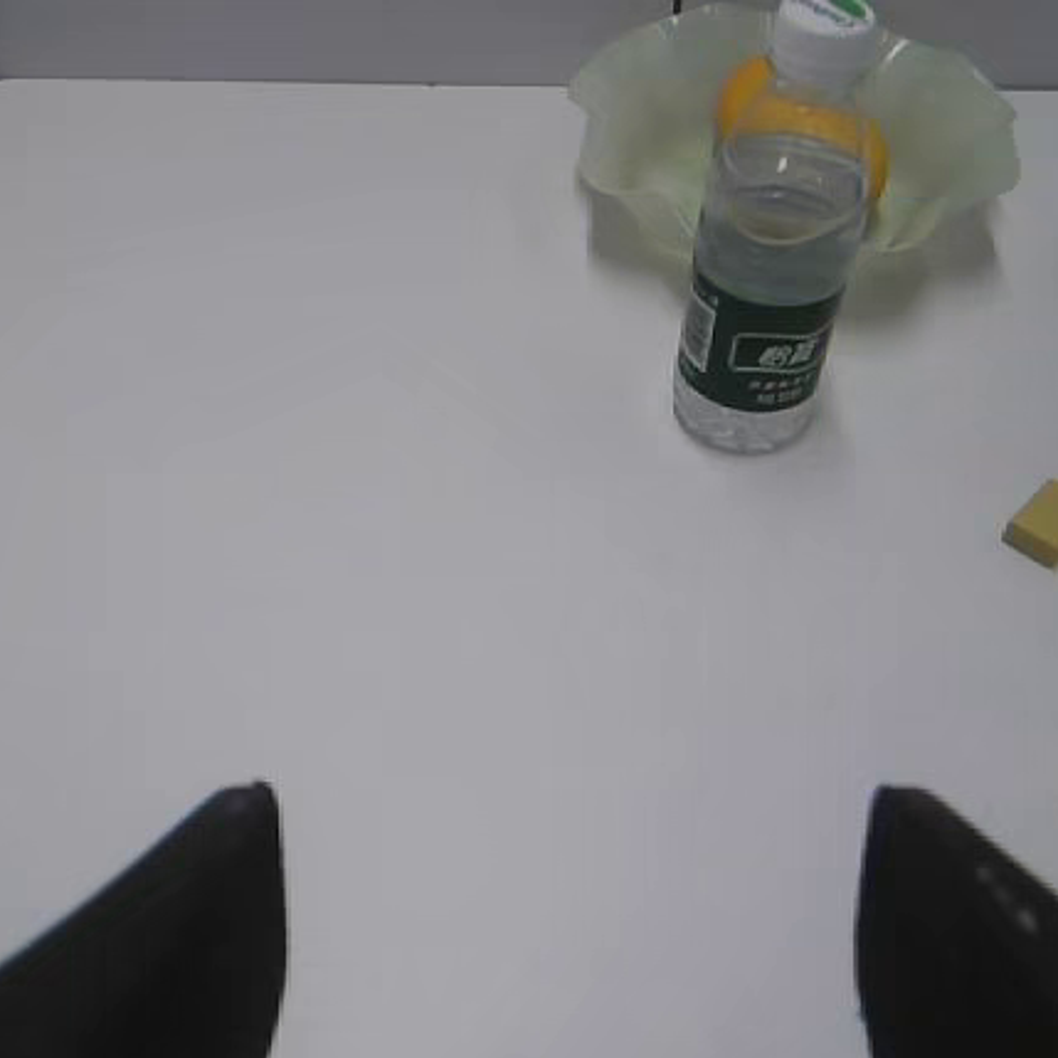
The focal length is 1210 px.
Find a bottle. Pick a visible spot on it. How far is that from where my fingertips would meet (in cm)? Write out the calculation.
Where the fingertips would meet: pixel (562, 867), depth: about 12.0 cm
Bottle: pixel (783, 215), depth: about 42.2 cm
Ahead = object depth - fingertip depth = 42.2 - 12.0 = 30.2 cm
Right of the fingertips: about 8.2 cm
Down from the fingertips: about -14.7 cm
Distance = sqrt(ahead^2 + right^2 + down^2) = sqrt(30.2^2 + 8.2^2 + (-14.7)^2) = 34.6 cm
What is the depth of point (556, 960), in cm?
35.7
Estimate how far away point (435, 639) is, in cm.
43.3
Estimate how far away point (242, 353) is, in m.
0.536
